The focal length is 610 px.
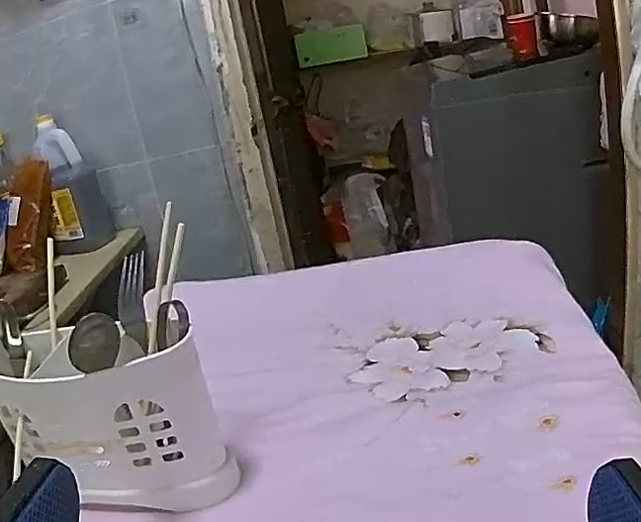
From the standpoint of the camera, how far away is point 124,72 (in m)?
0.988

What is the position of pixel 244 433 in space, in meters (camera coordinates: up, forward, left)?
(-0.140, 0.482, 0.062)

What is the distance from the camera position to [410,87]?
1.559m

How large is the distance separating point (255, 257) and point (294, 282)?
0.407m

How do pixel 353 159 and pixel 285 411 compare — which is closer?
pixel 285 411

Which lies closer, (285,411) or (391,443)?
(391,443)

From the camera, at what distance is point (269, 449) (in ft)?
1.504

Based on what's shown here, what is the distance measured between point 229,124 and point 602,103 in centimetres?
88.4

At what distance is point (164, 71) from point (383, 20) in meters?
1.374

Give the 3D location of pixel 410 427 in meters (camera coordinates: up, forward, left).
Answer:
(-0.126, 0.449, -0.068)

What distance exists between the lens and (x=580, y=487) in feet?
1.141

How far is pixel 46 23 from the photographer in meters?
0.953

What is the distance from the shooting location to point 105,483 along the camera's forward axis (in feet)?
1.335

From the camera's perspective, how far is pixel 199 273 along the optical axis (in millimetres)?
1124

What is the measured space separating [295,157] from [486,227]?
0.638 metres

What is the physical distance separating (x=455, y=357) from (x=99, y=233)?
72.7 cm

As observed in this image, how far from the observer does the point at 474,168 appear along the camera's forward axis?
1.384 meters

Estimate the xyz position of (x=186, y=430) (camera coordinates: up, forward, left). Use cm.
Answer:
(-11.3, 39.3, 9.1)

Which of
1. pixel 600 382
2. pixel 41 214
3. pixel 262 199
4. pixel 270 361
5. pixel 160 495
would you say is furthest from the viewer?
pixel 262 199

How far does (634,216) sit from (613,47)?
0.327m

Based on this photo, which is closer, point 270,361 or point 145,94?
point 270,361

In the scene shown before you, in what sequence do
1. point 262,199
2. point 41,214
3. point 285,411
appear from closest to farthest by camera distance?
point 285,411 → point 41,214 → point 262,199

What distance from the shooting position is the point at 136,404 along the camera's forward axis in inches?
14.85
